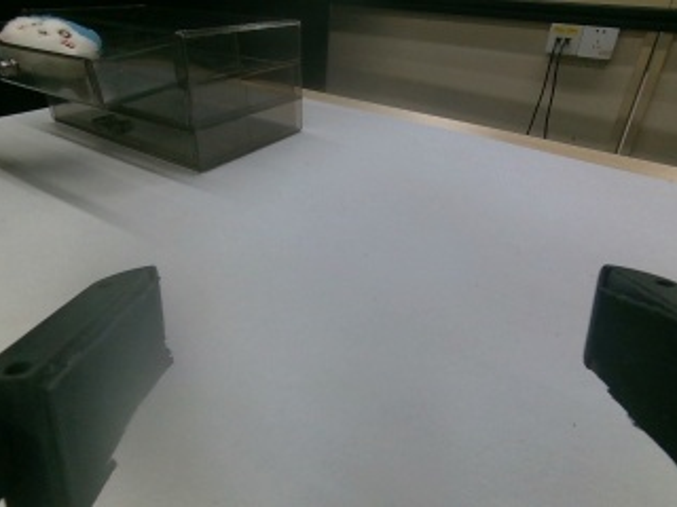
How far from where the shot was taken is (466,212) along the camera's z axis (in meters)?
0.32

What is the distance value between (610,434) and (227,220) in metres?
0.24

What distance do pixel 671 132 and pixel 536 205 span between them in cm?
99.8

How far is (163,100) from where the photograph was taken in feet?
1.15

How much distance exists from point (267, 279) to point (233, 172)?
0.15 m

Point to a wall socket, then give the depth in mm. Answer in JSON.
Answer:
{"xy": [582, 39], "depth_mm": 1076}

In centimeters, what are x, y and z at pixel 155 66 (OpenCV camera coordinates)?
(-13.7, -14.0, 34.0)

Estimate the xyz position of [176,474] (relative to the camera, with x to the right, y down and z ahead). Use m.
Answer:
(-0.055, 0.075, 0.155)

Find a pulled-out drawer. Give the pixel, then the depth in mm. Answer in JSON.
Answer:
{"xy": [22, 58], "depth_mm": 340}

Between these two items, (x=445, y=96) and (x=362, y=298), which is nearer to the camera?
(x=362, y=298)

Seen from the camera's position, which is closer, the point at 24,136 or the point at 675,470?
the point at 675,470

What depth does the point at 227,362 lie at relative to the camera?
7.78 inches

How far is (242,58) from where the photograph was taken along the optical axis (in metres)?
0.36

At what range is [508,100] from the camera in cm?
124.4

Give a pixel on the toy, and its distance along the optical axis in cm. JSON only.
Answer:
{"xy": [45, 34], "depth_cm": 33.2}

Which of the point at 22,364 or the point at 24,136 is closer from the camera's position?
the point at 22,364

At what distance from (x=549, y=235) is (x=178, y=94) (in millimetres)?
278

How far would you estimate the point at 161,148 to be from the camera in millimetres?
383

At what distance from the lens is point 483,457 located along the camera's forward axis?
6.38 inches

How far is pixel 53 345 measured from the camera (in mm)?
61
